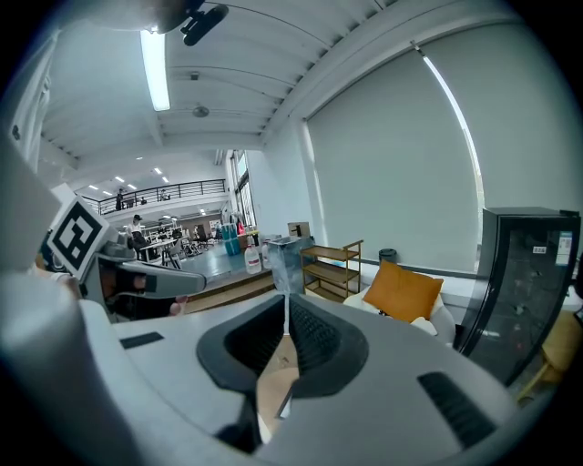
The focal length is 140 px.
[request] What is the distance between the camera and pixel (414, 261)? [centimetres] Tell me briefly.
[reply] The range from the camera to pixel (414, 261) is 102.7 cm.
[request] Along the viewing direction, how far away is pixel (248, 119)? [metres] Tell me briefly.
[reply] Pixel (248, 119) is at a depth of 1.958 m.
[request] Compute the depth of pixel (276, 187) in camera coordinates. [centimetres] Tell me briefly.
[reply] Looking through the camera, pixel (276, 187) is about 257.1 cm away.
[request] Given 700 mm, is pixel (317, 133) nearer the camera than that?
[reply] No
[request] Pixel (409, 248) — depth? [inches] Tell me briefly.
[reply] The camera is separated from pixel (409, 248) by 41.8 in.
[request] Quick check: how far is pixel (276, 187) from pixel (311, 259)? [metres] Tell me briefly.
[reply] In the real scene, pixel (276, 187) and pixel (311, 259) are separated by 1.519 m, point to point.
